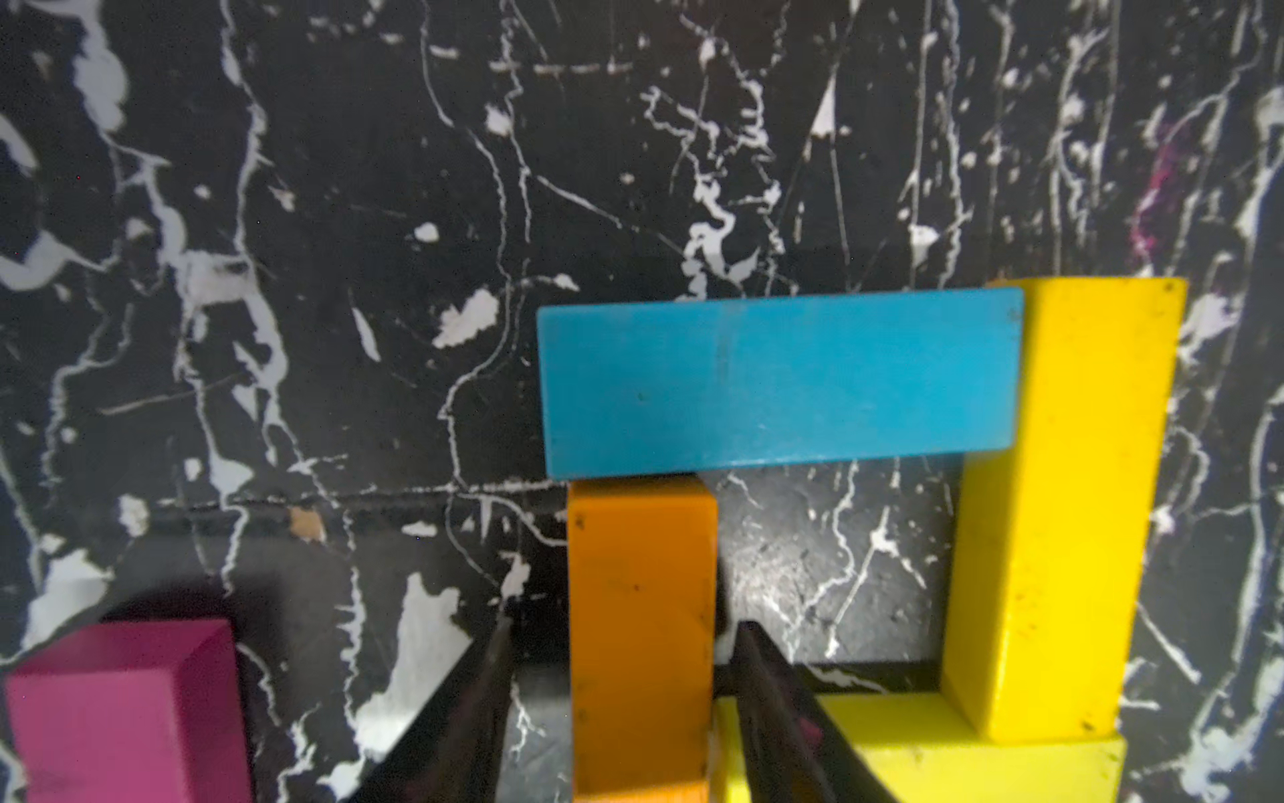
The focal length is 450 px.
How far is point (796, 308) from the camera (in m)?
0.079
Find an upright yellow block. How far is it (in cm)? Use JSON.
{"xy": [1063, 501], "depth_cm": 8.7}
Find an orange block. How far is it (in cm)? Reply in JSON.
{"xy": [643, 626], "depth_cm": 8.6}
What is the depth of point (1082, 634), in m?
0.091
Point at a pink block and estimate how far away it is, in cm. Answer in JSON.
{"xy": [119, 715], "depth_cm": 8.2}
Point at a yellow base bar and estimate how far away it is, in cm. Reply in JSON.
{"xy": [972, 765], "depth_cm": 9.4}
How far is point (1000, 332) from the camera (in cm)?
8.2
